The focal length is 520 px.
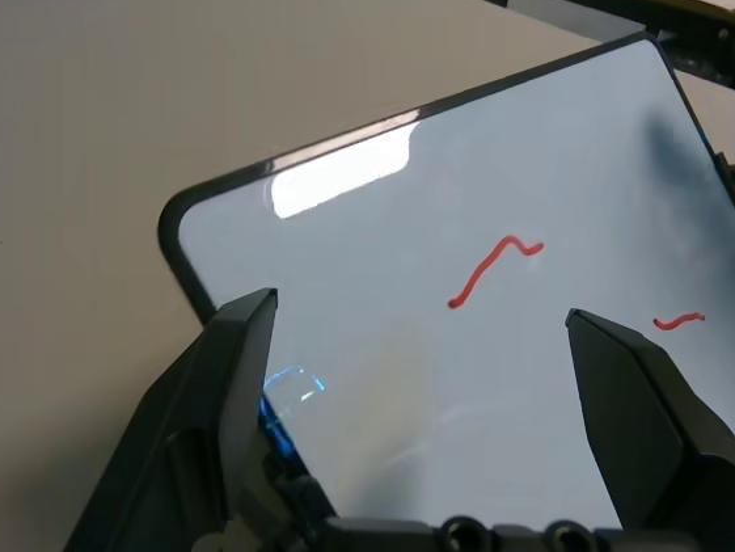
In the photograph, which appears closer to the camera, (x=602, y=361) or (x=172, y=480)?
(x=172, y=480)

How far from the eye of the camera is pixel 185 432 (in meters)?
0.08

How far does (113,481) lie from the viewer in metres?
0.07

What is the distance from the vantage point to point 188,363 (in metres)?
0.09

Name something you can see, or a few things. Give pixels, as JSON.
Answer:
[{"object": "board", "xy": [518, 369]}]

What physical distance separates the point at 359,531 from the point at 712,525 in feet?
0.19

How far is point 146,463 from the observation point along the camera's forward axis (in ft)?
0.23

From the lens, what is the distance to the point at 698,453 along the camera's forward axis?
7.5 cm

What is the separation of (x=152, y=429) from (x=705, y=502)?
0.280ft

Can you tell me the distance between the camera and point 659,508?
83 millimetres

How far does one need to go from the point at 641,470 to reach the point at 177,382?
0.266 ft

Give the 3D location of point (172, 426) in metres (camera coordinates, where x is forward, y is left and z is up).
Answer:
(0.077, 0.029, -0.022)

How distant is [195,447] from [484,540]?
0.149 feet

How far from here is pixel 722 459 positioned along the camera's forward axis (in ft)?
0.24

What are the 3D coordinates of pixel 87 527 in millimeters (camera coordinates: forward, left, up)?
(63, 34, -31)

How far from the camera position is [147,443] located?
7.4cm
